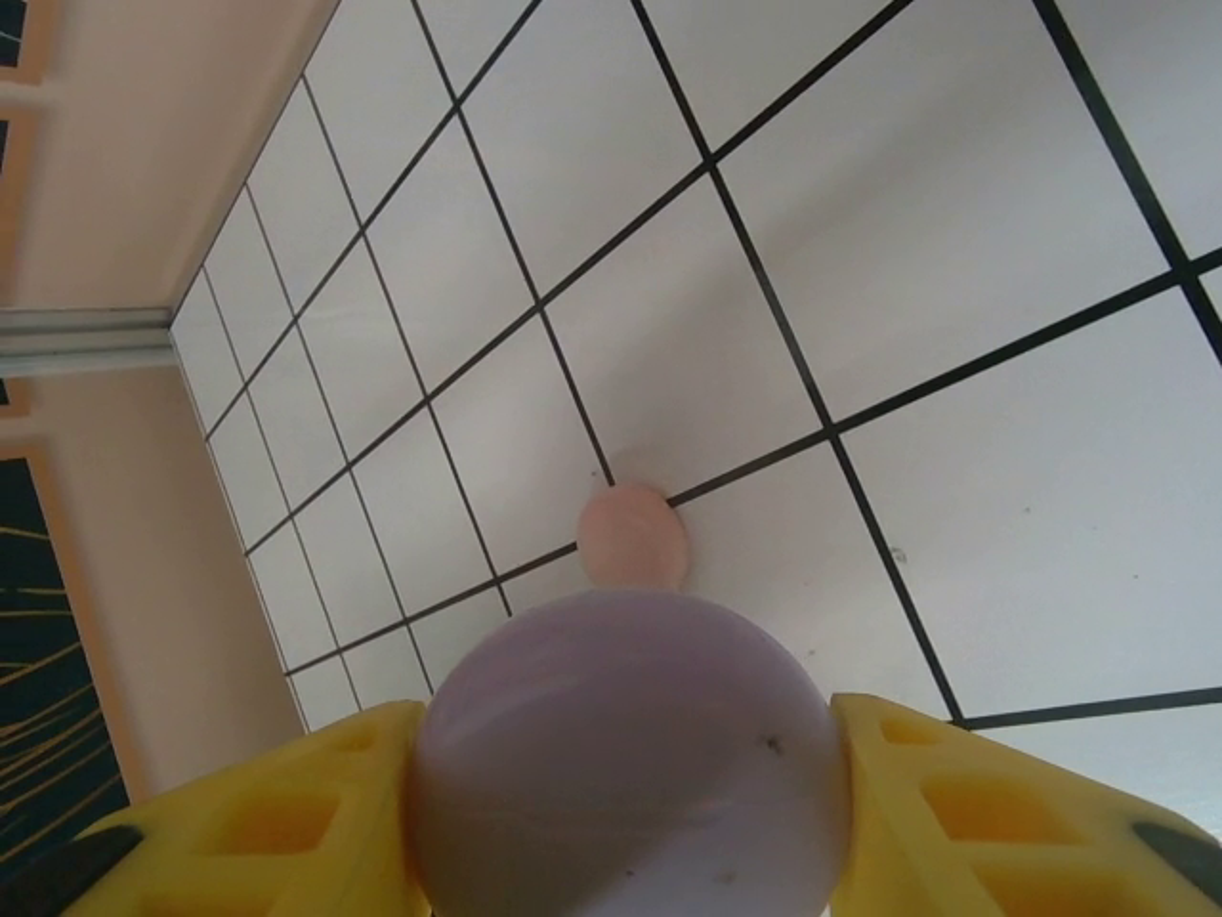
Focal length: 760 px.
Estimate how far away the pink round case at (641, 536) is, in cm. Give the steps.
Real size ≈ 4.5 cm
Edges: (579, 534), (688, 539)
Size in pixels = √((688 - 579)² + (539 - 534)²) = 109 px
Distance from the camera = focal length × real size / size in pixels = 760 × 4.5 / 109 = 31.4 cm
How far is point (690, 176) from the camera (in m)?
0.262
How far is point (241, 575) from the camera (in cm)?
61.2
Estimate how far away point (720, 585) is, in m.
0.287
